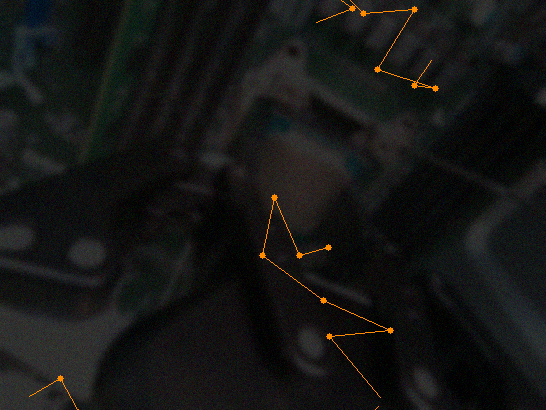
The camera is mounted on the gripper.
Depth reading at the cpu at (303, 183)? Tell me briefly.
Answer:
The depth is 14.8 cm.
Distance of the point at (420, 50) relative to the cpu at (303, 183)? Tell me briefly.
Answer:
Somewhere around 6.7 cm.
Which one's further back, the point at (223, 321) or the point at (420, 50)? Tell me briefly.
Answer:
The point at (420, 50), I'd say.
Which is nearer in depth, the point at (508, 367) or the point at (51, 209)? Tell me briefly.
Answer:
The point at (51, 209) is closer.
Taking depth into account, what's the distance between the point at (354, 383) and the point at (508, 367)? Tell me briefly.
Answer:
That's roughly 5.2 cm.
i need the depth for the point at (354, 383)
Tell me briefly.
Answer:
The point at (354, 383) sits about 6.7 cm away.
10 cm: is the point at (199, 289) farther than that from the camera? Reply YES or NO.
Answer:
NO
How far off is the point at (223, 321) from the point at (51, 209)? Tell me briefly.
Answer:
Roughly 4.0 cm.
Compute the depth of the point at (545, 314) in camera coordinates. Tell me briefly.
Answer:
I'd say 12.8 cm.
